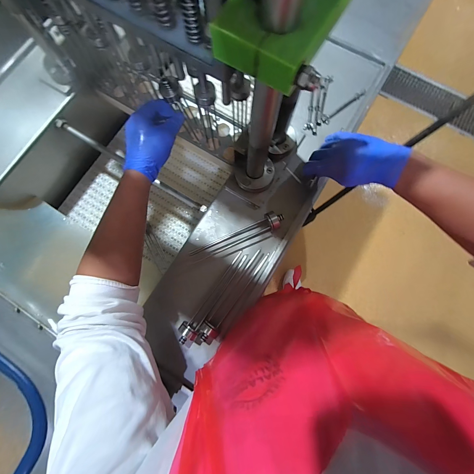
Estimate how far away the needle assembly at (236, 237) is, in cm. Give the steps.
Endpoints: (191, 256), (276, 213)
True span ≈ 18.4 cm
Apparent span = √((276 - 191)² + (256 - 213)²) = 95 px
Focal length ≈ 240 px
Distance from the camera = focal length × true span / apparent span = 240 × 18.4 / 95 = 46.5 cm
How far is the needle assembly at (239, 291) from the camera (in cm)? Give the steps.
Endpoints: (269, 252), (200, 342)
True span ≈ 21.0 cm
Apparent span = √((269 - 200)² + (342 - 252)²) = 113 px
Distance from the camera = focal length × true span / apparent span = 240 × 21.0 / 113 = 44.6 cm
